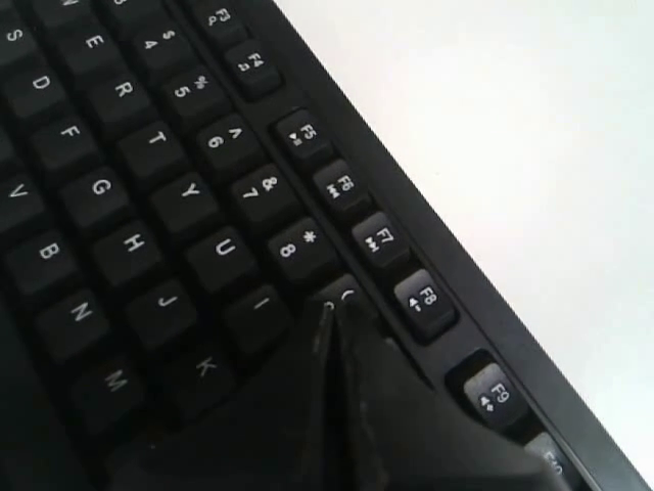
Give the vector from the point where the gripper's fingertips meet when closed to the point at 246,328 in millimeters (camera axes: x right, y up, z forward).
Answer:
(-21, 8, 6)

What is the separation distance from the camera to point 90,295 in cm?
12.7

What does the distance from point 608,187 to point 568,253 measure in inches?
1.17

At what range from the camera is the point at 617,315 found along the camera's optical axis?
16.4 cm

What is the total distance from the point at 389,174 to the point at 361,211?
0.015 meters

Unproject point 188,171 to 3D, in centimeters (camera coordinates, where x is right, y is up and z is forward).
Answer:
(-3.9, 1.5, 14.2)

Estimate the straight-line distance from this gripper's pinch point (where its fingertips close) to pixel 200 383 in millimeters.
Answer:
32

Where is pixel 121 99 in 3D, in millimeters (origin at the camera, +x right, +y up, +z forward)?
(-59, 36, 145)

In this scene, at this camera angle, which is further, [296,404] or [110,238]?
[110,238]

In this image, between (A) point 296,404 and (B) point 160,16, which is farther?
(B) point 160,16

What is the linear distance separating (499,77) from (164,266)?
5.23 inches

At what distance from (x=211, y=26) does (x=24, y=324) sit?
0.098 metres

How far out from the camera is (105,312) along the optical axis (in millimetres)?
127

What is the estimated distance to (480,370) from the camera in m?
0.128

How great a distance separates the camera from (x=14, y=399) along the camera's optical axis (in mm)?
119

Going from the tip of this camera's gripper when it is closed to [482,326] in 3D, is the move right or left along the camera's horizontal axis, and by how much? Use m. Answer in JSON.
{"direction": "right", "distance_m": 0.039}

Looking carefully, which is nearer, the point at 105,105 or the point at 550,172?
the point at 105,105

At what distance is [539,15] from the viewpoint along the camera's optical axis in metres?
0.196

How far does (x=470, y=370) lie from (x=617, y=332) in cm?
6.6

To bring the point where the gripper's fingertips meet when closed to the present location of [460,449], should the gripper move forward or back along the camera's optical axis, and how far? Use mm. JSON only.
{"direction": "back", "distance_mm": 63}

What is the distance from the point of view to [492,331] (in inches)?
5.22

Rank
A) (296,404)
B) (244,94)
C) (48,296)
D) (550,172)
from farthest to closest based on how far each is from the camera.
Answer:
(550,172) → (244,94) → (48,296) → (296,404)

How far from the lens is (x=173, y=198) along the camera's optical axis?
13.6 centimetres

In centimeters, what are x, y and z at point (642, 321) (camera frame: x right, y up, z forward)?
(10.2, -3.1, 16.5)

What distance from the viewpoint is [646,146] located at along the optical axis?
0.184 m

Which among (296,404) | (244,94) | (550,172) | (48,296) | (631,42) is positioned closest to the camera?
(296,404)

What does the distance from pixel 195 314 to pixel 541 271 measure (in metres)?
0.109
